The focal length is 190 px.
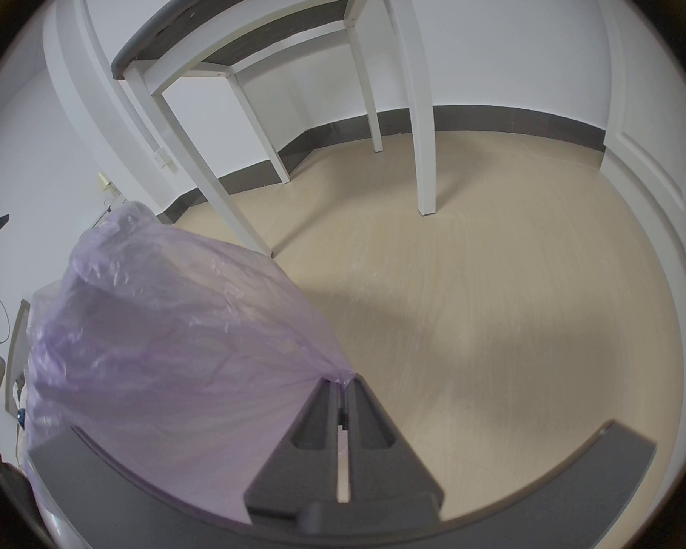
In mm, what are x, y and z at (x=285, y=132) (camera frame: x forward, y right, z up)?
(603, -210, 521)

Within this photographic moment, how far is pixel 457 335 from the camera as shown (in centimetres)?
20.6

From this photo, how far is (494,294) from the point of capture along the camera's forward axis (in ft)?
0.711

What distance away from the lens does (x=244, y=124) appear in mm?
476

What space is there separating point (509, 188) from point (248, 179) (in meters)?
0.813

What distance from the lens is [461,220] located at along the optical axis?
11.95 inches

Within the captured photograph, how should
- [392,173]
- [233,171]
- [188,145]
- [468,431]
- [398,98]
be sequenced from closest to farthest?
[468,431]
[188,145]
[392,173]
[398,98]
[233,171]

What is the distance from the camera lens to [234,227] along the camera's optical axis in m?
0.316

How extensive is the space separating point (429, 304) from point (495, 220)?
0.680 feet

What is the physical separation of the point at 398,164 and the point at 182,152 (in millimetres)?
490

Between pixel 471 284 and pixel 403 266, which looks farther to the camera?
pixel 403 266

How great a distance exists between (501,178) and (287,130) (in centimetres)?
70.7

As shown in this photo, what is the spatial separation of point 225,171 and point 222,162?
0.045 metres

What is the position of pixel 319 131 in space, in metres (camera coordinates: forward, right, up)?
(0.699, -0.097, 0.591)

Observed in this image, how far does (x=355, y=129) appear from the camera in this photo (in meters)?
0.657

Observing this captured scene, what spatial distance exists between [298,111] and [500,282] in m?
0.877

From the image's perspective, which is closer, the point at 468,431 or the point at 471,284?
the point at 468,431

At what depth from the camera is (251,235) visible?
339 mm

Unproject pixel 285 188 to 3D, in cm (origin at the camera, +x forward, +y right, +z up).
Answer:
(59.2, -18.8, 28.0)

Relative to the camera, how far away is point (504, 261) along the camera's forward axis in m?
0.237

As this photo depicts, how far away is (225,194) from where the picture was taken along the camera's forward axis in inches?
11.04

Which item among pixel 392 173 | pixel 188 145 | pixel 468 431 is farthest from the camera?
pixel 392 173

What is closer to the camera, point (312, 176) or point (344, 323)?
point (344, 323)
